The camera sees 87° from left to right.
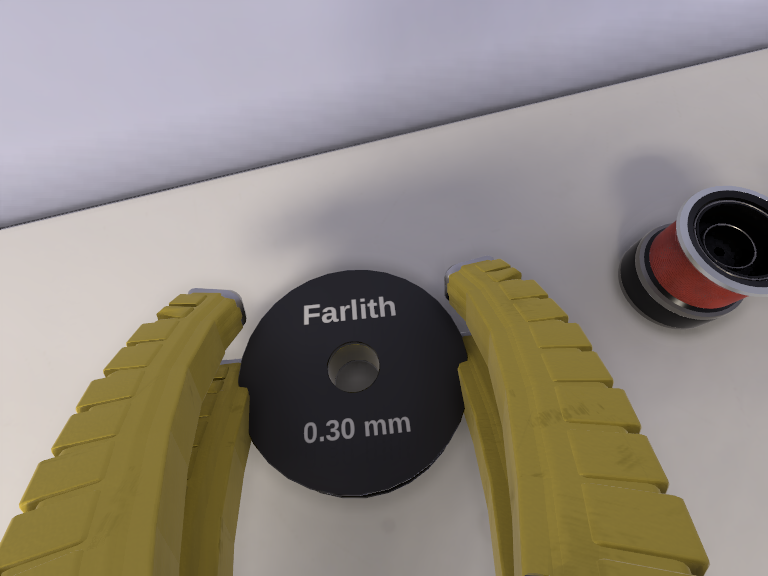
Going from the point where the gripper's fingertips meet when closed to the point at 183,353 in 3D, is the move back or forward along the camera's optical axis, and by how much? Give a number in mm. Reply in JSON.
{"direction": "back", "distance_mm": 40}

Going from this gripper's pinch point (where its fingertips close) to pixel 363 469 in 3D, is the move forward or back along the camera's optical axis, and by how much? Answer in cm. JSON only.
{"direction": "back", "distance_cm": 2.2}

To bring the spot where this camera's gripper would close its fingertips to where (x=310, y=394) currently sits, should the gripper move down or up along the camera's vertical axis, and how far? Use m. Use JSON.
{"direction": "down", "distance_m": 0.019}

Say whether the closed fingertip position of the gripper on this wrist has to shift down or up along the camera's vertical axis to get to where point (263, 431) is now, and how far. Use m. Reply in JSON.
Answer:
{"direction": "down", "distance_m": 0.030}

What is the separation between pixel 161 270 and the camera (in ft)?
0.641

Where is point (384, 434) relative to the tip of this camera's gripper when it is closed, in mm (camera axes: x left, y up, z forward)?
(-12, -30, -17)

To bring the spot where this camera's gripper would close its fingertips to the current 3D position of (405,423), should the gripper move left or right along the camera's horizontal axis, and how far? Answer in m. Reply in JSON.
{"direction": "right", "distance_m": 0.019}

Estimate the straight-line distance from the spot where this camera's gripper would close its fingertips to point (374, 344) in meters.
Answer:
0.010

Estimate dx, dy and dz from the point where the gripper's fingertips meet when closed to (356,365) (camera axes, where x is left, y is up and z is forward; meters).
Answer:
(0.000, -0.018, 0.032)

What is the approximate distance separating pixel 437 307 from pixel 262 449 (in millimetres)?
76

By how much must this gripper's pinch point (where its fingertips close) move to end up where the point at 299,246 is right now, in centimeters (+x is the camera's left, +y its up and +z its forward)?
(3.0, 3.7, 5.4)

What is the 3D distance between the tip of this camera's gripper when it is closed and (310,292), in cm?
2.4

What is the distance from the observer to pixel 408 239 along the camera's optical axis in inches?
7.87

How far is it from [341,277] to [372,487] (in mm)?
75

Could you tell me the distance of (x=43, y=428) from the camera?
0.555ft

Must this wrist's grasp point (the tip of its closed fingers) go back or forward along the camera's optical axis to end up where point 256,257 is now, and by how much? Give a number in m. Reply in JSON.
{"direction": "forward", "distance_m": 0.052}

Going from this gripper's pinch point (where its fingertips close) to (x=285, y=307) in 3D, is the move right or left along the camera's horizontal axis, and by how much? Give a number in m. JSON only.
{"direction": "left", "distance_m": 0.025}

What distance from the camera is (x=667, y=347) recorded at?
178 mm

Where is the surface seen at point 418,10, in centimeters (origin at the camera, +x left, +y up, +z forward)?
(-1.4, 11.4, 16.7)

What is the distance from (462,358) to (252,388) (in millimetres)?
73
